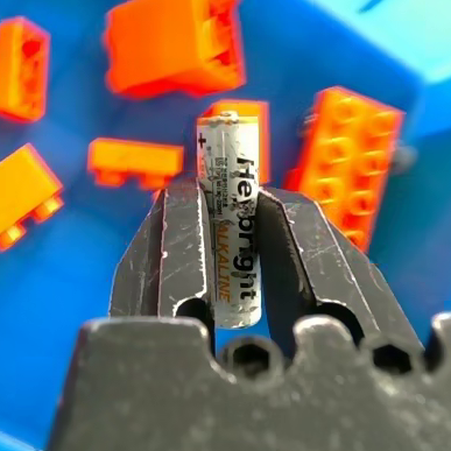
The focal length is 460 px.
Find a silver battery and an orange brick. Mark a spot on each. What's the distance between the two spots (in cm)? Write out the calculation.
Silver battery: at (226, 136), depth: about 9.8 cm
Orange brick: at (19, 189), depth: about 15.0 cm
Offset in the image plane: about 6.5 cm
Depth offset = 15.0 - 9.8 = 5.2 cm
Straight-line distance = sqrt(offset in the image plane^2 + depth offset^2) = sqrt(6.5^2 + 5.2^2) = 8.3 cm
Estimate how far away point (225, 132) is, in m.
0.098
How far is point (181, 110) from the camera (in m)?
0.183
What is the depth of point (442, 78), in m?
0.198
